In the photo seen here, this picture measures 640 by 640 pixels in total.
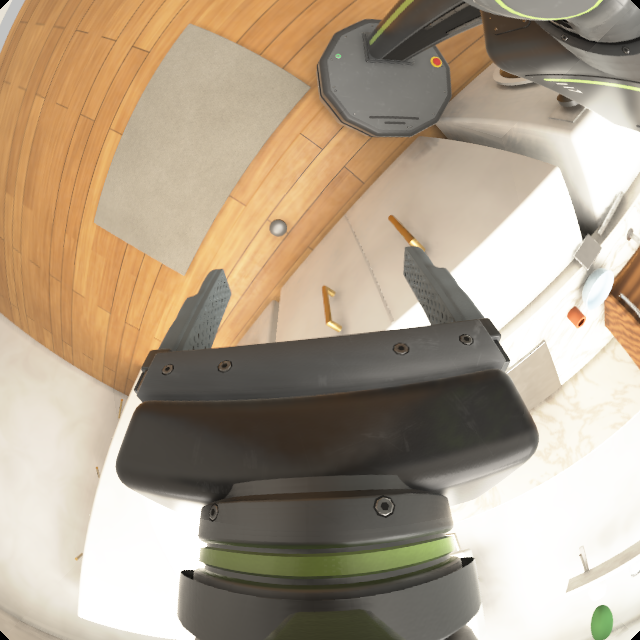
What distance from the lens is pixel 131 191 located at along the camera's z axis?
1051 mm

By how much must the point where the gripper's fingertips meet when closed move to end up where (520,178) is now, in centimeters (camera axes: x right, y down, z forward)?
(47.0, -29.8, 28.0)

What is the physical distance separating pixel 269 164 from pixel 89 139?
1.060m

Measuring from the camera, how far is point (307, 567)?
0.092 ft

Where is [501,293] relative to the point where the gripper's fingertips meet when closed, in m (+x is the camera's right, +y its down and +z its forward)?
(0.457, -0.036, 0.404)

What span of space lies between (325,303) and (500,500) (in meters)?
1.195

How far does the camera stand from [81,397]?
1794mm

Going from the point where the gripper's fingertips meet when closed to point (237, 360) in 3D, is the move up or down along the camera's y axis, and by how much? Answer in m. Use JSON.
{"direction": "down", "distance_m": 0.043}

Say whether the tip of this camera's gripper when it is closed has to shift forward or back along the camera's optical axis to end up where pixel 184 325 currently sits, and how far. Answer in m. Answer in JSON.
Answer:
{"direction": "back", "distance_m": 0.048}

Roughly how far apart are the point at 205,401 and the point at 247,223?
1352 mm

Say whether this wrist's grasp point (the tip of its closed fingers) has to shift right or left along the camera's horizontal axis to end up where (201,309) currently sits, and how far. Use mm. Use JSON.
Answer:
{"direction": "left", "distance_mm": 55}

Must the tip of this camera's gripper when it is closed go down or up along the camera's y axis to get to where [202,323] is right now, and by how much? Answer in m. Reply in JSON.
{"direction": "down", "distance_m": 0.032}

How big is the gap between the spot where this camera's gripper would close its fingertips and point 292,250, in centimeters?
128.0

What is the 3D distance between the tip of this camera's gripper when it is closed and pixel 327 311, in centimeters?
62.8

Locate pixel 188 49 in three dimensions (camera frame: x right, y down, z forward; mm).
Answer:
(-583, -1199, 648)

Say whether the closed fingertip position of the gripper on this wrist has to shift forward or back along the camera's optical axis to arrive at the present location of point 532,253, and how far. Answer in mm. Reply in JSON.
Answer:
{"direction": "forward", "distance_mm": 331}

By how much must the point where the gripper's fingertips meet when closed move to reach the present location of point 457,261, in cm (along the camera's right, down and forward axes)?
(30.4, -9.7, 36.6)

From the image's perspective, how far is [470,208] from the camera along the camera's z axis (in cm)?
55.4

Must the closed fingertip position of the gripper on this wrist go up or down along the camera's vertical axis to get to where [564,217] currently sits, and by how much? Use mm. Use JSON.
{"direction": "up", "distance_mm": 218}

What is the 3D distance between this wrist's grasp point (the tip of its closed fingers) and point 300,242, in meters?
1.260
